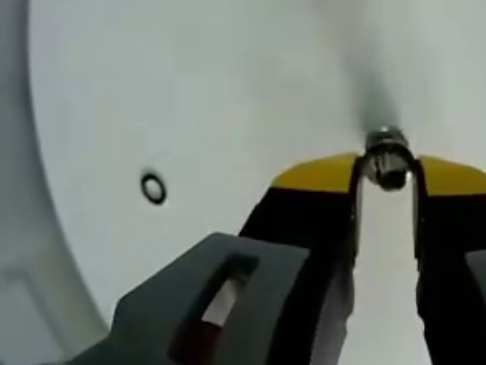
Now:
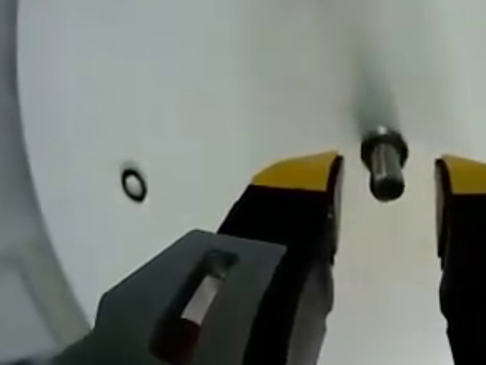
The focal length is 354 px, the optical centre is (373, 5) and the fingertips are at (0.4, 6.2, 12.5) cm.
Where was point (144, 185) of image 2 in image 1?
[163, 188]
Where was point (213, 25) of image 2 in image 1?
[224, 38]
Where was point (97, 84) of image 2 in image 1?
[112, 94]
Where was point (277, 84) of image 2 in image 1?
[286, 91]
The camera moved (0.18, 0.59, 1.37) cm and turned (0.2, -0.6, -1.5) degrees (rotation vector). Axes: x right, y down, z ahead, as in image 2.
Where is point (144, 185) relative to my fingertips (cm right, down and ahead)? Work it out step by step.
In image 1: (163, 188)
Lens distortion: too large to triangulate
Depth ≈ 13.7 cm
Right of the camera ≈ -11.9 cm
Down from the camera ≈ 9.3 cm
Offset = (right, down, depth) - fingertips = (-11.9, 9.3, 13.7) - (0.4, 6.2, 12.5) = (-12.3, 3.1, 1.2) cm
Is that point where the fingertips would close? no
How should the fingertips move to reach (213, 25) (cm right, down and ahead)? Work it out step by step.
In image 1: (224, 38)
Lens distortion: too large to triangulate
Depth ≈ 15.6 cm
Right of the camera ≈ -7.6 cm
Down from the camera ≈ 1.0 cm
Offset = (right, down, depth) - fingertips = (-7.6, 1.0, 15.6) - (0.4, 6.2, 12.5) = (-8.0, -5.2, 3.1) cm
Is that point where the fingertips would close? no
